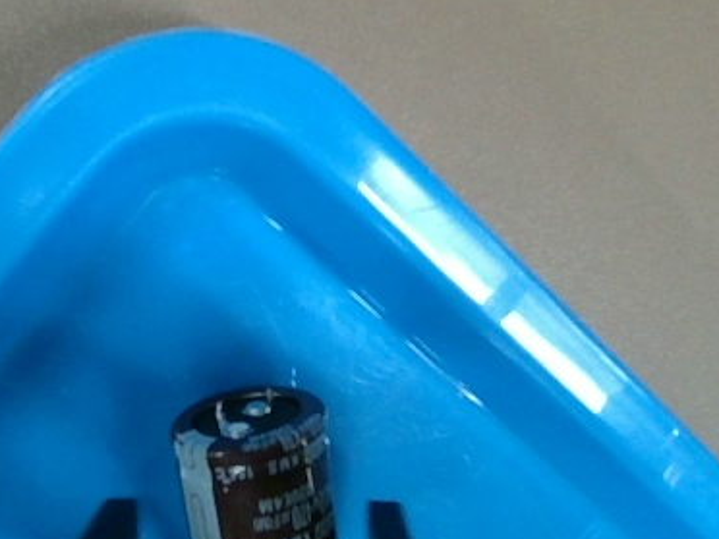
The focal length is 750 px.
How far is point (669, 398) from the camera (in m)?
0.184
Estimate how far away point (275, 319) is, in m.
0.156
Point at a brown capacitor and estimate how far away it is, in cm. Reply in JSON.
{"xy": [271, 514], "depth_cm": 13.6}
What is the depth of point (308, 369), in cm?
16.0
